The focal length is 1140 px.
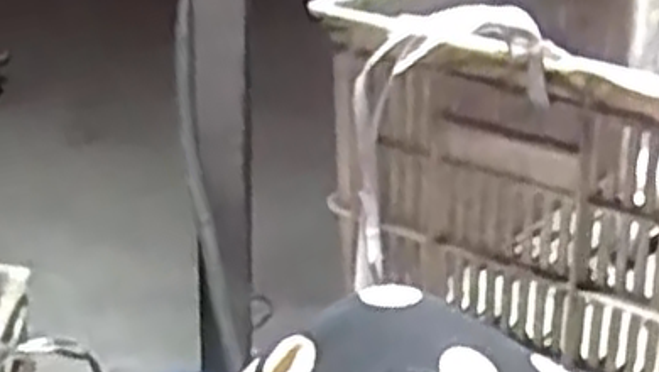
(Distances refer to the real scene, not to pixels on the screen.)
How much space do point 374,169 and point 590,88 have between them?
0.562ft

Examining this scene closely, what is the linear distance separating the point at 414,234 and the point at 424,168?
0.044 metres

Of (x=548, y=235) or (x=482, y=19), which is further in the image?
(x=548, y=235)

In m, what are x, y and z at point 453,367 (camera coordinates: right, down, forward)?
(0.045, 0.066, 0.407)

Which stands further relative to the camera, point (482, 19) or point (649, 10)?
point (649, 10)

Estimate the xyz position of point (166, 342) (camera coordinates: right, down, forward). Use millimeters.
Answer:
(-201, 195, 1449)

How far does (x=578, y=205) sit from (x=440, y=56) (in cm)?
12.2

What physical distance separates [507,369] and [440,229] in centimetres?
33.1

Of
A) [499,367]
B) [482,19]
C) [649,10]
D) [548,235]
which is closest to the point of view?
[499,367]

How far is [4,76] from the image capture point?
242.3 centimetres

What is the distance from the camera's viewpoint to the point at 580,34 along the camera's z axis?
103.6 centimetres

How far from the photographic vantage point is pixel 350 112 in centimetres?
74.8

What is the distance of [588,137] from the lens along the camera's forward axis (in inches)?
25.26

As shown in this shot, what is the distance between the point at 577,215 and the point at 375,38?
17.3 cm

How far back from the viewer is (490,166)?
27.94 inches

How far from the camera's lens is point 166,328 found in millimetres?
1451

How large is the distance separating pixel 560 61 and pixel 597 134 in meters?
0.047

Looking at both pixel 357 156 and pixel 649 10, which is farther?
pixel 649 10

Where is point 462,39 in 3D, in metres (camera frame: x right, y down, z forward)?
(0.076, -0.084, 0.651)

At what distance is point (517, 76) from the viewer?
2.206ft

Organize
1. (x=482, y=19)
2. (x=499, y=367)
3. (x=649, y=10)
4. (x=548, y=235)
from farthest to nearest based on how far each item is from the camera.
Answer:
(x=649, y=10) > (x=548, y=235) > (x=482, y=19) > (x=499, y=367)

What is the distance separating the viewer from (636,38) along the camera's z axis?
1.093 meters

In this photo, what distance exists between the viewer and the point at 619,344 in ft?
2.267
